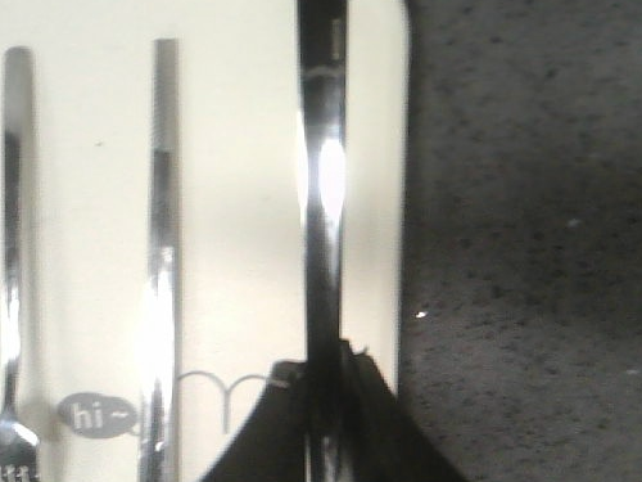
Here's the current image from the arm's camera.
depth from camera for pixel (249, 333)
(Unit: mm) 235
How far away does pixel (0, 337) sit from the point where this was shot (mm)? 245
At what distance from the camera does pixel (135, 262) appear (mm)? 237
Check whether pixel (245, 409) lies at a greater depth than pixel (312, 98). yes
